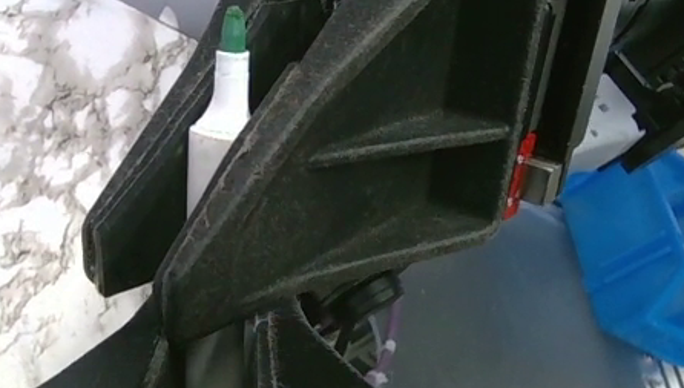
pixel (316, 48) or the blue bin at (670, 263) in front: pixel (316, 48)
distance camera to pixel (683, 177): 843 mm
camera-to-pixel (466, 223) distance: 144 mm
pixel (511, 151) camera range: 139 mm
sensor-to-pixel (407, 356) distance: 532 mm
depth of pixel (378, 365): 501 mm
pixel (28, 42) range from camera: 472 mm
